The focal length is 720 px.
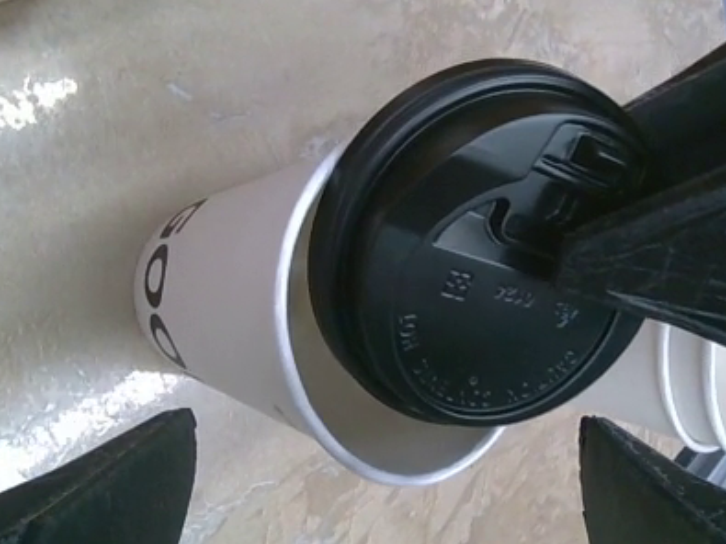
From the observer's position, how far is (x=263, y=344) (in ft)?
0.499

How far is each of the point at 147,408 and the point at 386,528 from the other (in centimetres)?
12.6

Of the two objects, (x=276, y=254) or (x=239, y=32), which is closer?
(x=276, y=254)

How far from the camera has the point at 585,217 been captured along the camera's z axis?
15.6 cm

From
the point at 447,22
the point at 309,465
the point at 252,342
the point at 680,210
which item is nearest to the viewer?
the point at 680,210

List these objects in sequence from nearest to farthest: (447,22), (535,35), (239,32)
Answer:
(239,32), (447,22), (535,35)

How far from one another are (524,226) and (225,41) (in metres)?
0.153

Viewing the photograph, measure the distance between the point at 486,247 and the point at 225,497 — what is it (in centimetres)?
16.1

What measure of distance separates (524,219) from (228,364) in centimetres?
7.7

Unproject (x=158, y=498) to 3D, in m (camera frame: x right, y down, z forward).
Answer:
(-0.036, 0.040, 0.126)

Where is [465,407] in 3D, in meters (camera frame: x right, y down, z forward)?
(0.024, 0.031, 0.162)

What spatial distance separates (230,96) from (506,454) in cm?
22.1

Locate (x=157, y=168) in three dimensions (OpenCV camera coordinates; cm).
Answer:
(-6.8, -3.4, 24.6)

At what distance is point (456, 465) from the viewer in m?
0.174

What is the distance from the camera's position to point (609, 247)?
0.142 metres

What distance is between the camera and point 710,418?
0.239 metres

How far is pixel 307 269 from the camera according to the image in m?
0.160

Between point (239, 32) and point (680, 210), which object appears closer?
point (680, 210)

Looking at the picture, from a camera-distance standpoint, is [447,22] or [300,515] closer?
[300,515]

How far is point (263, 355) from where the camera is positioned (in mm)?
153

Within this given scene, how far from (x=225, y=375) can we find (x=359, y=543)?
0.156 m

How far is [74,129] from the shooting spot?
0.754 feet

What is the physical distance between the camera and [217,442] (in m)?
0.261
